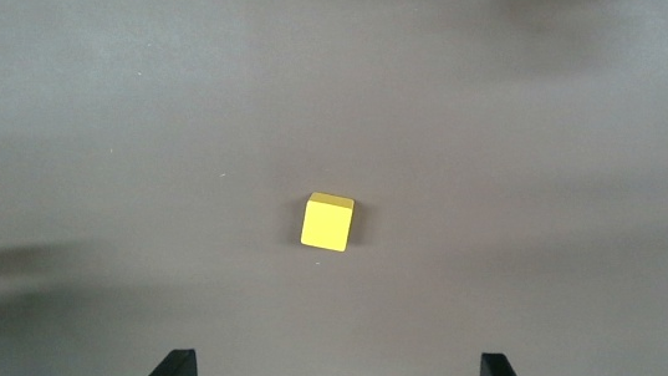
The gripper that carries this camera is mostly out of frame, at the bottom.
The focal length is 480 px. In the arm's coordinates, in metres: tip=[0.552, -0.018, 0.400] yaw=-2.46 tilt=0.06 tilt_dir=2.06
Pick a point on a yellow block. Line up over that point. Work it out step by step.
Yellow block: at (329, 222)
Going straight down, the gripper lands at: (366, 182)
Offset right in the picture ≈ -0.040 m
Offset up in the picture ≈ -0.036 m
Picture right, in the arm's axes = (cos(yaw), sin(yaw)) = (cos(-2.46), sin(-2.46)) = (-0.777, -0.630)
Picture up, in the arm's axes = (-sin(yaw), cos(yaw)) = (0.630, -0.777)
Move = offset right × picture right + offset up × picture up = -0.040 × (-0.777, -0.630) + (-0.036) × (0.630, -0.777) = (0.008, 0.053) m
Target = tip + move = (0.552, -0.018) + (0.008, 0.053) = (0.560, 0.035) m
Length of the move = √(0.008² + 0.053²) = 0.054 m
Lined up before moving (within 0.02 m)? 0.054 ≥ 0.02, so no
